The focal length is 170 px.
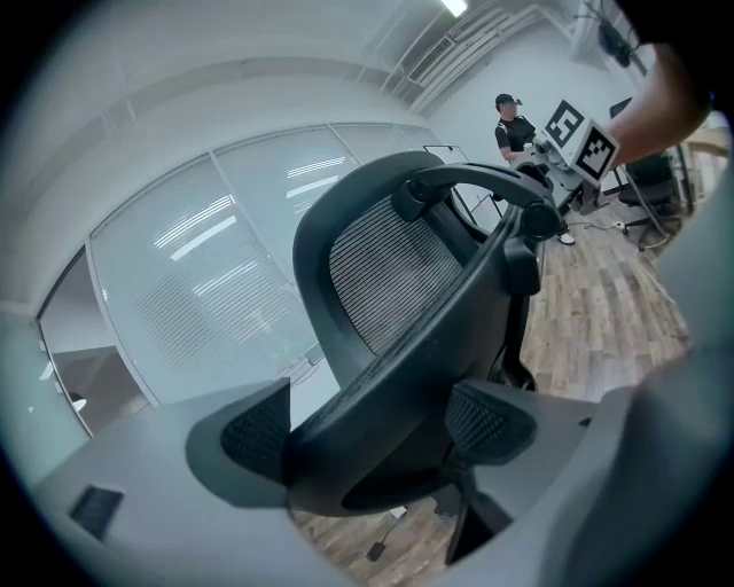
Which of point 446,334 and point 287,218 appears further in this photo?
point 287,218

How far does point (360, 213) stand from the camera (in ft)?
0.687

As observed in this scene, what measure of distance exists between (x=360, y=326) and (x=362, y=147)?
169.7cm

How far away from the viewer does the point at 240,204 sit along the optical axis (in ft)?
2.620

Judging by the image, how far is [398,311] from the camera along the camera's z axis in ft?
0.751

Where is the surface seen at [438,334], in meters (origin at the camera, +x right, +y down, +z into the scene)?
(0.040, 0.023, 0.091)

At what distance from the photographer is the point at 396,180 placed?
0.656 feet

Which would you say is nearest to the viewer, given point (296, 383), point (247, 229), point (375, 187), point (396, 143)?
point (375, 187)

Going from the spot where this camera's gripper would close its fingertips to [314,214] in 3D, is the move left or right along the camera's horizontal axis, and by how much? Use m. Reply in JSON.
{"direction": "left", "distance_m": 0.069}

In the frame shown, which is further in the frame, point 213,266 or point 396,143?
point 396,143

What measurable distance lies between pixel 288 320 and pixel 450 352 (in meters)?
0.922

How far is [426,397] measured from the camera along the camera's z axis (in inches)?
3.61

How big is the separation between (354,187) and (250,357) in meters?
0.926

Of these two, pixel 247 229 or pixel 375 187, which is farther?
pixel 247 229

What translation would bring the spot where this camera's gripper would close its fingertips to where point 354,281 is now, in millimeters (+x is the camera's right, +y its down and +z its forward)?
(-24, -68, 108)

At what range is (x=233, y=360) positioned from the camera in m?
0.708

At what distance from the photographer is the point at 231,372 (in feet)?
2.278

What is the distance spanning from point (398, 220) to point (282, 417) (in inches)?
9.68

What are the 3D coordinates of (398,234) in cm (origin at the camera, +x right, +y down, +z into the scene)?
(4.3, -8.1, 23.0)

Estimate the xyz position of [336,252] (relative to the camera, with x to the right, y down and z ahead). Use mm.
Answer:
(-39, -50, 211)

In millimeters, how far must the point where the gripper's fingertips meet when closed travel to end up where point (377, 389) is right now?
30

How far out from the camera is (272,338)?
2.690 ft

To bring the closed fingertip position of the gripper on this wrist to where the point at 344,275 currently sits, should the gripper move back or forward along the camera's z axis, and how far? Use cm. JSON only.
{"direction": "forward", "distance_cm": 10.5}

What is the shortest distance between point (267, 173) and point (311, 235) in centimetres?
113.2

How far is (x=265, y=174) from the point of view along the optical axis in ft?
2.864

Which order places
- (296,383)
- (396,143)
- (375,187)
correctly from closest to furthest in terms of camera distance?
(375,187) < (296,383) < (396,143)

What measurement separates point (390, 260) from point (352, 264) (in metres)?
0.051
